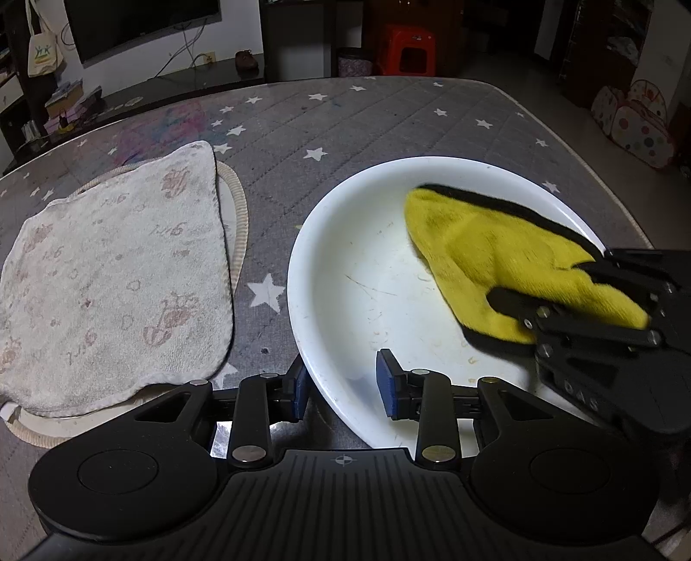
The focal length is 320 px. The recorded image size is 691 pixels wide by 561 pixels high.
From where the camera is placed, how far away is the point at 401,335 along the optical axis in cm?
18.5

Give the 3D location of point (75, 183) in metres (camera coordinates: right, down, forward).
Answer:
(-0.349, -0.130, 0.296)

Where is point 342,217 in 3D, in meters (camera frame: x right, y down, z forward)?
(-0.001, -0.041, 0.198)

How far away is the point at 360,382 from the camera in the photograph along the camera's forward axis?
145 millimetres

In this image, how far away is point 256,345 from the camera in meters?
0.184

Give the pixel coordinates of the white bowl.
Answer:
(302, 242)

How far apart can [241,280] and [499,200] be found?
186 mm

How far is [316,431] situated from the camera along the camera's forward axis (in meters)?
0.156

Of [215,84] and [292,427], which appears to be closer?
[292,427]

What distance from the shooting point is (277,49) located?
1603mm

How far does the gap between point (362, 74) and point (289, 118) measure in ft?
5.314

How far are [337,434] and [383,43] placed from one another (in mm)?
2116

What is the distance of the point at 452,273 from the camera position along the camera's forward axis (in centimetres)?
19.3

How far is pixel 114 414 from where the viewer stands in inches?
5.99

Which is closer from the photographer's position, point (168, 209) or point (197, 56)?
point (168, 209)

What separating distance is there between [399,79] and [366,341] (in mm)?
451

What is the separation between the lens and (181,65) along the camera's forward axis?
158.5 centimetres

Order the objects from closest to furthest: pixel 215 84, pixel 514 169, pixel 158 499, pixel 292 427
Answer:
pixel 158 499, pixel 292 427, pixel 514 169, pixel 215 84
